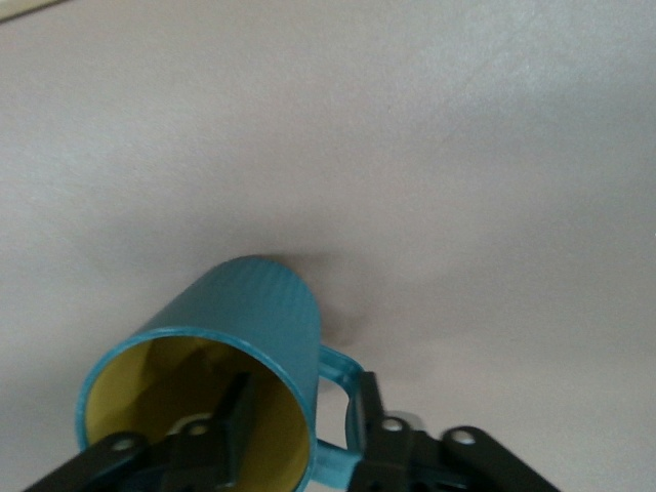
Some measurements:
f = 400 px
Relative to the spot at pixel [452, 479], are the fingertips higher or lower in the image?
In the image, the fingertips appear higher than the spot at pixel [452, 479].
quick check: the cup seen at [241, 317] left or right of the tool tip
I'd say left.
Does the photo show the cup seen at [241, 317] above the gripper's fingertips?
Yes.
